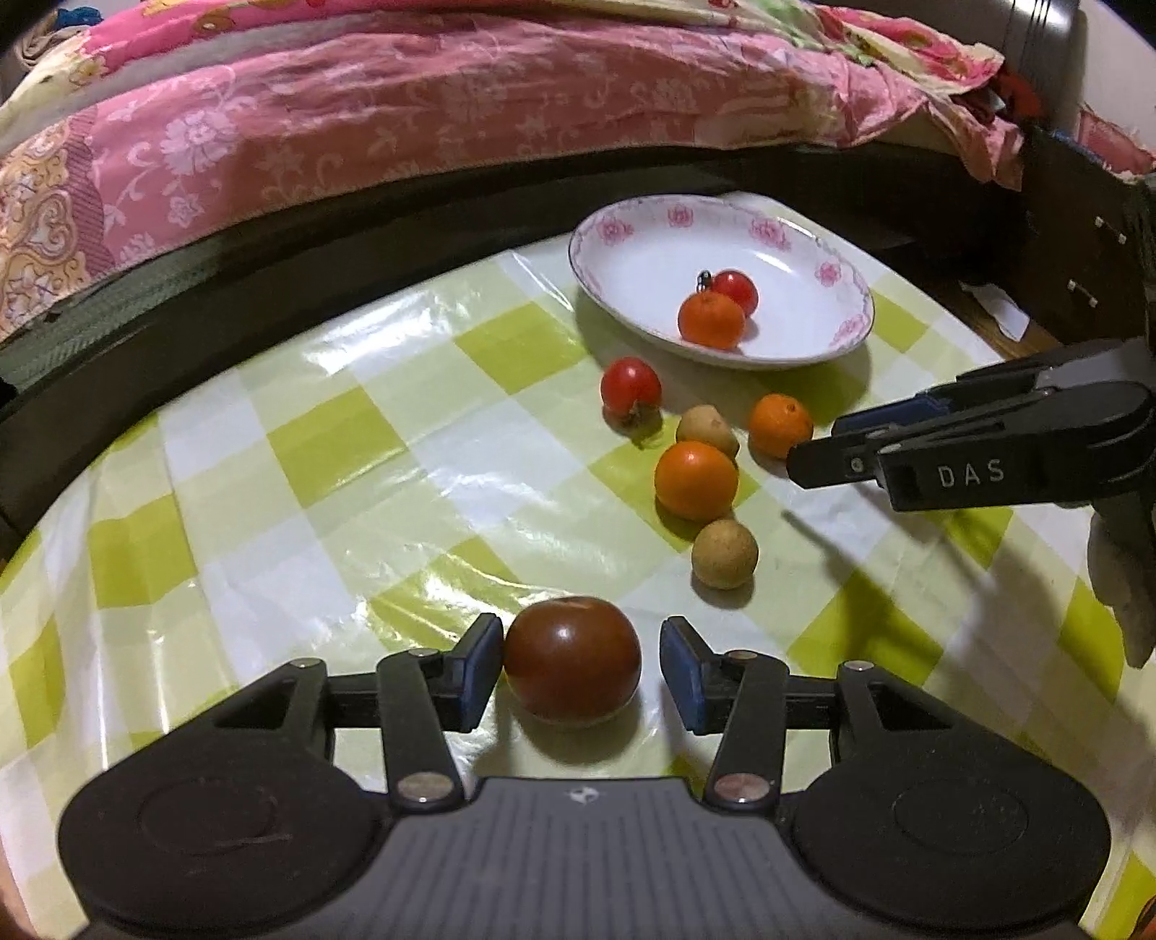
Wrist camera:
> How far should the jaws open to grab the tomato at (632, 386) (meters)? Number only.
0.028
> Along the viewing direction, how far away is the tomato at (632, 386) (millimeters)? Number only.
240
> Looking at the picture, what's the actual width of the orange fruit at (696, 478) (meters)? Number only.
0.034
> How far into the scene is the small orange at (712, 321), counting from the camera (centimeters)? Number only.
25.4
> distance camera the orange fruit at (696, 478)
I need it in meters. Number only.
0.206
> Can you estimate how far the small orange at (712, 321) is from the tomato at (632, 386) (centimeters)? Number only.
5.9
